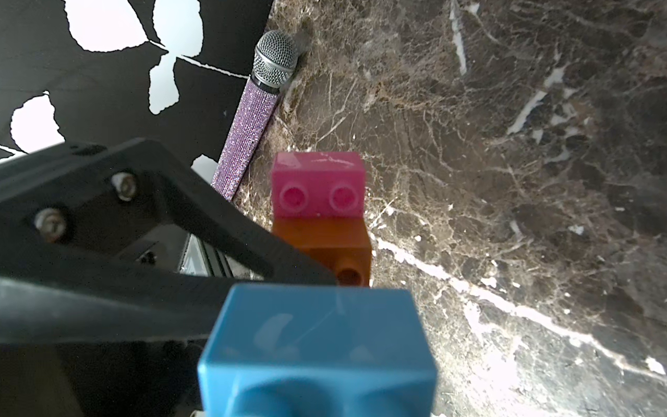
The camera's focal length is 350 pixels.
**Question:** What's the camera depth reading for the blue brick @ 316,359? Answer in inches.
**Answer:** 1.9

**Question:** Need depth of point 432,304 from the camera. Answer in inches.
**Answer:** 9.3

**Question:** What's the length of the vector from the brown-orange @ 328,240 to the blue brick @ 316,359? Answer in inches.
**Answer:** 2.4

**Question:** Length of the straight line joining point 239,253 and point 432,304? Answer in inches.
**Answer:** 6.9

